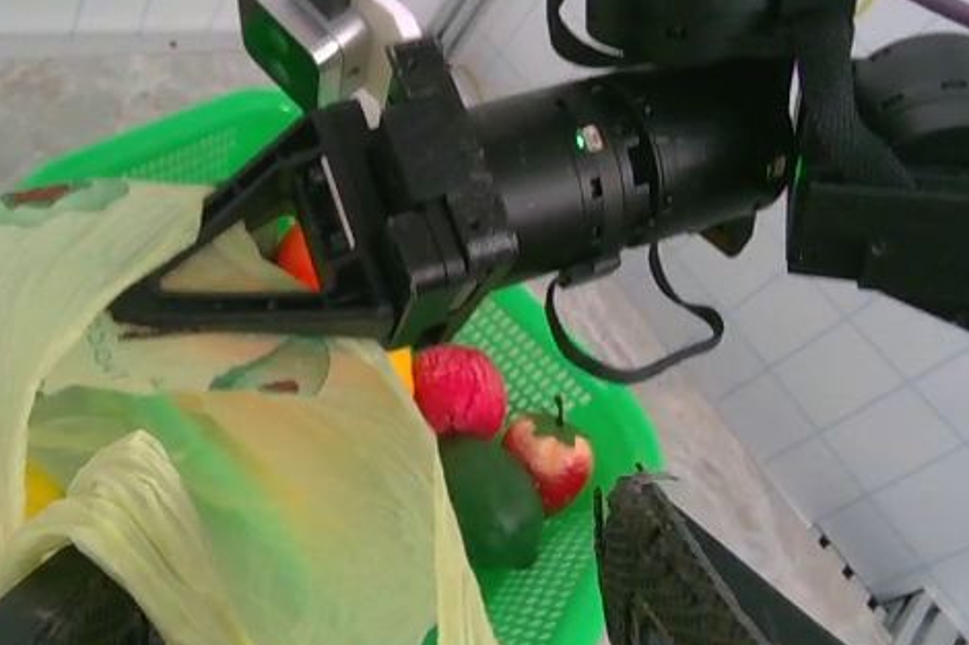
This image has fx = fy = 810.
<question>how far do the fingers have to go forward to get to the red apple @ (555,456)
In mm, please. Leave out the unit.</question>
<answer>317</answer>
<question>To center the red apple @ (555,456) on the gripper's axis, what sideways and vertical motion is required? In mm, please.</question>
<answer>right: 110 and down: 274</answer>
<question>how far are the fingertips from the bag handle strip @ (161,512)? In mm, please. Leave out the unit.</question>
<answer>26</answer>
